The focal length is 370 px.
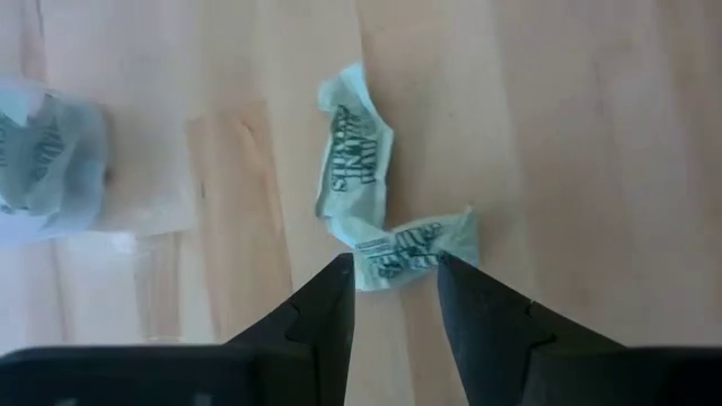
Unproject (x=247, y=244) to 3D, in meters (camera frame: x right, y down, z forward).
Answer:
(-0.049, 0.016, 0.154)

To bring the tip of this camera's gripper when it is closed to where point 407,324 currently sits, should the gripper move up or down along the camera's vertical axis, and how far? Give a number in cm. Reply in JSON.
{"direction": "down", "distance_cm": 2.3}

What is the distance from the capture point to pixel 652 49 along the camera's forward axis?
106 mm

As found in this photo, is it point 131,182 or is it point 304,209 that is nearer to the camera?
point 304,209

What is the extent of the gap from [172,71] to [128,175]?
5.4 centimetres

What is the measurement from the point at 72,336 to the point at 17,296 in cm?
4.8

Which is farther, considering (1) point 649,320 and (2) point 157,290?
(2) point 157,290

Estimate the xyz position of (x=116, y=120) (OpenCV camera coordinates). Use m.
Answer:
(-0.121, -0.042, 0.178)

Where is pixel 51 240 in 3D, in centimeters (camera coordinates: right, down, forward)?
(-16.8, 1.8, 19.4)

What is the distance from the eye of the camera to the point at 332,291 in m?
0.080

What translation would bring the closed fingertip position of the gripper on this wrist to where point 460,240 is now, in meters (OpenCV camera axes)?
(0.021, -0.008, 0.010)

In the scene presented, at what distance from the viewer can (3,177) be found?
0.474 ft

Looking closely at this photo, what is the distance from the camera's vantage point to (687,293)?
0.104m

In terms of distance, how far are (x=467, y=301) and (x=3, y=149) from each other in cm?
18.0

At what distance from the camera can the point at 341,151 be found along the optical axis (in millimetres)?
130

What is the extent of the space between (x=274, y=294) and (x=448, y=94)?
102 millimetres

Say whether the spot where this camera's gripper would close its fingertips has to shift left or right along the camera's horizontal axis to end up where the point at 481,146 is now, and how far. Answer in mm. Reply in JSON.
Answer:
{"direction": "right", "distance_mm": 29}

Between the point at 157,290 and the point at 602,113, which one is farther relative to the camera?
the point at 157,290

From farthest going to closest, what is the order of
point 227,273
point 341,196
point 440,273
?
point 227,273, point 341,196, point 440,273

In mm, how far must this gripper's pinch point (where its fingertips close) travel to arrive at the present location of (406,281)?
21

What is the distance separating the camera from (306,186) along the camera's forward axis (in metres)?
0.144

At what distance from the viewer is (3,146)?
0.464ft

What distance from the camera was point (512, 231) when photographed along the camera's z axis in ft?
0.392

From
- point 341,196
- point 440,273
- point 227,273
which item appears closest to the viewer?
point 440,273

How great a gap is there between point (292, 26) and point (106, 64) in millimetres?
105

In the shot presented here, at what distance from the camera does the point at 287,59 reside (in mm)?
146
